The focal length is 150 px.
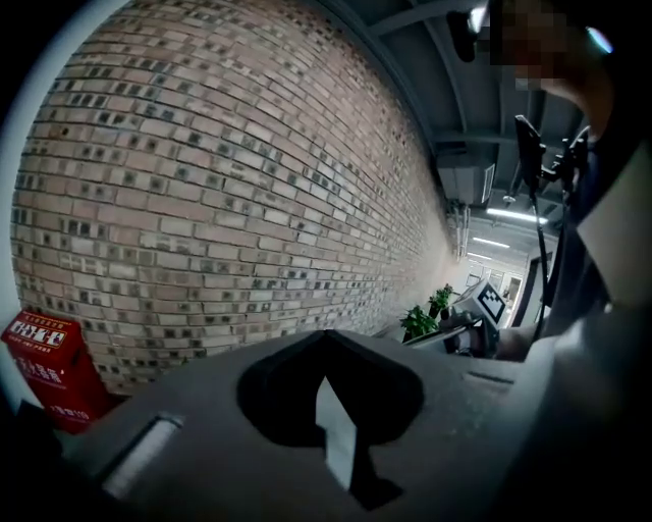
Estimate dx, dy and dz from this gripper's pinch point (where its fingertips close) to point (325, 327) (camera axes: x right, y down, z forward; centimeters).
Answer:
(-1.2, 46.7, 94.3)

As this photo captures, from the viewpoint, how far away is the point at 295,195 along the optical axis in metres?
0.666

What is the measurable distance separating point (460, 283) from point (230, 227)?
6578 millimetres

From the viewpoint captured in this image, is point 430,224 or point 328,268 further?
point 430,224

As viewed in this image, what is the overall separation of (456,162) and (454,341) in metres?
2.498

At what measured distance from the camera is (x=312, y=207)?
74.2 centimetres

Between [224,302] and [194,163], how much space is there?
53.8 centimetres

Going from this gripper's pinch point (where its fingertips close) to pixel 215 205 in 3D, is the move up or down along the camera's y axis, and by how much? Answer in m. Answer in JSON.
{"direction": "up", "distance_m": 0.234}

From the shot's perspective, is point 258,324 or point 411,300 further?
point 411,300

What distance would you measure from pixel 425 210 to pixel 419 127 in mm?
1149

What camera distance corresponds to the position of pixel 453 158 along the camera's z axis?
1.530m

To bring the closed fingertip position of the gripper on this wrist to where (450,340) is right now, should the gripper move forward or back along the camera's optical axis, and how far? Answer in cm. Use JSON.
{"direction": "forward", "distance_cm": 4.5}

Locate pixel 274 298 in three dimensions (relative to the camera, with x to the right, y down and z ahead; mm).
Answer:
(-253, 207, 719)

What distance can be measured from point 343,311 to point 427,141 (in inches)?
91.56

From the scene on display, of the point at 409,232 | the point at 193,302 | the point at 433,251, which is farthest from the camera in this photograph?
the point at 433,251

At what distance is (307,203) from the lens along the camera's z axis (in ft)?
2.352

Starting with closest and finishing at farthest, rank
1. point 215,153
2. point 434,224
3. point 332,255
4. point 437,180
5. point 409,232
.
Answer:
point 215,153 → point 332,255 → point 409,232 → point 437,180 → point 434,224

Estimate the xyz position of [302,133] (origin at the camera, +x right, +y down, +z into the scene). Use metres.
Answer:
(-0.111, -0.570, 0.595)

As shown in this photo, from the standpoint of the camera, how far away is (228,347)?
598 mm

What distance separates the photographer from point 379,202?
1.126 metres

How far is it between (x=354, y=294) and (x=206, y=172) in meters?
1.159

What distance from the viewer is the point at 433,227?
2578 millimetres

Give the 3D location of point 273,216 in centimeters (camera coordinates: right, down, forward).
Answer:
(-22.3, -16.8, 62.2)

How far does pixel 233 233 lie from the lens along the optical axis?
0.532 metres

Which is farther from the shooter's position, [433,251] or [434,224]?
[433,251]

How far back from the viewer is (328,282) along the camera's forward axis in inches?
37.47

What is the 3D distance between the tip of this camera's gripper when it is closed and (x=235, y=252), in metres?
0.576
